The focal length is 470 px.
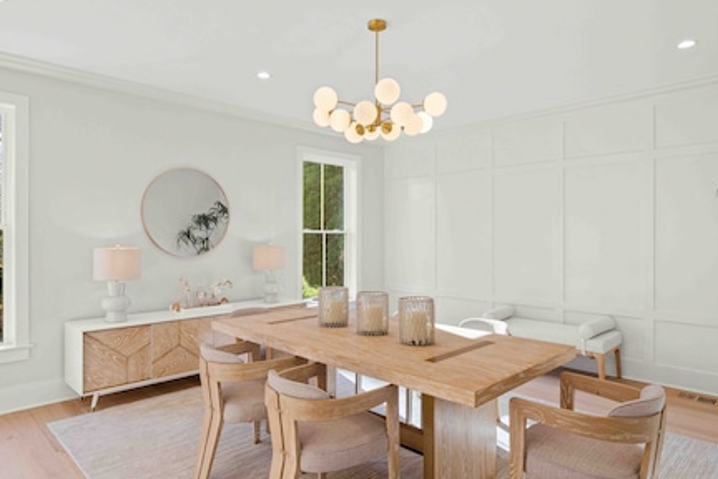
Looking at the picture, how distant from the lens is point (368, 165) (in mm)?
6380

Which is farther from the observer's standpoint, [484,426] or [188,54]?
[188,54]

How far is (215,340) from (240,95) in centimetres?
228

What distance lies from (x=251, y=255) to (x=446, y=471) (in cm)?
337

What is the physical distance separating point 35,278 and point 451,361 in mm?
3394

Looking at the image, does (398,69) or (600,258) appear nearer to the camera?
(398,69)

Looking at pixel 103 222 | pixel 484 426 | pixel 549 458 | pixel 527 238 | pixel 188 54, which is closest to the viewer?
pixel 549 458

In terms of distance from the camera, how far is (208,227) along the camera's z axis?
15.7 ft

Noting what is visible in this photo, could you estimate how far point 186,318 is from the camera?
412cm

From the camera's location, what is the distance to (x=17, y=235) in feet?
11.9

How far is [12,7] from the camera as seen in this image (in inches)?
108

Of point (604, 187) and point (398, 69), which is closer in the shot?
point (398, 69)

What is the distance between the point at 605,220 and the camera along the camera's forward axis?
4.66 metres

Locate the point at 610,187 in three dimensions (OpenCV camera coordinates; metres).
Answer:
(2.45, -0.51, 4.62)

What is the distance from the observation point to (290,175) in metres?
5.49

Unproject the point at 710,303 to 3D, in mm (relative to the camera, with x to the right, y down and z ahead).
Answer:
(3010, 548, 4085)

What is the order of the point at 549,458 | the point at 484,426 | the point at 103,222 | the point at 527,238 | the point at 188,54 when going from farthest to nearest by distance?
the point at 527,238, the point at 103,222, the point at 188,54, the point at 484,426, the point at 549,458

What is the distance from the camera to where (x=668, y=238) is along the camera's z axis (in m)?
4.29

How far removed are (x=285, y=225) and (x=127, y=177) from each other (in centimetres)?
180

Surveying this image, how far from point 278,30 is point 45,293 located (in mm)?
2791

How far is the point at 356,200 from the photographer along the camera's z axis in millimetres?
6273

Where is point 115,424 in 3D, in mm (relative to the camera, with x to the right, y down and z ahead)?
(-1753, 1333, 3365)

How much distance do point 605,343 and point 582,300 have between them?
69 centimetres
